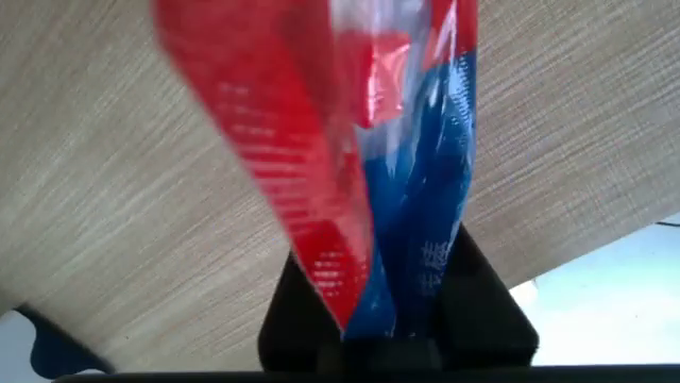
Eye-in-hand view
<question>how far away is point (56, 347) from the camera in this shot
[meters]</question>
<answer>0.298 meters</answer>
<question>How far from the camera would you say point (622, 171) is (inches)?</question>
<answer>7.7 inches</answer>
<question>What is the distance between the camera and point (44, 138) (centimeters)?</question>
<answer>23.6 centimeters</answer>
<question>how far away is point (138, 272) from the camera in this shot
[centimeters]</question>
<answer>27.3 centimeters</answer>
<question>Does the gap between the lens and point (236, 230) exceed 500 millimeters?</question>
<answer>no</answer>
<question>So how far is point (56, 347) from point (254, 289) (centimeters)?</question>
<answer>19.0 centimeters</answer>
